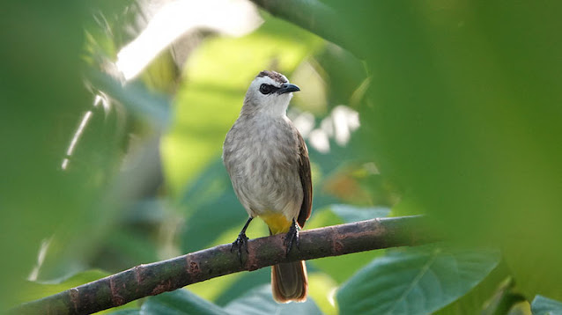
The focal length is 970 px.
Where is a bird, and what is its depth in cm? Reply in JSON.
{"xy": [271, 174], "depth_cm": 76.1}
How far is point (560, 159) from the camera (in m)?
0.294
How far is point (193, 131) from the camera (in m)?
0.781
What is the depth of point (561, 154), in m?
0.294
